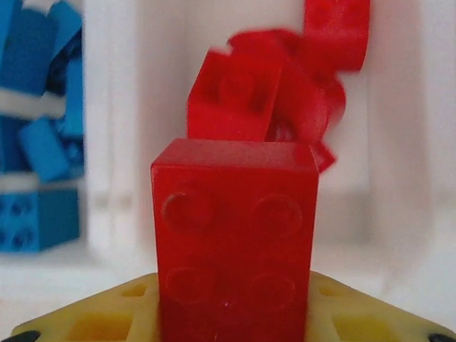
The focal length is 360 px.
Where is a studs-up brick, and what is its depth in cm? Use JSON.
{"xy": [29, 221], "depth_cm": 18.1}
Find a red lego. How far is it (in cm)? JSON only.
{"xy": [234, 203], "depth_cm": 6.7}
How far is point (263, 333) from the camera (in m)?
0.076
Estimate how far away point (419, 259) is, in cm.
13.0
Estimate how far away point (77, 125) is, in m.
0.184
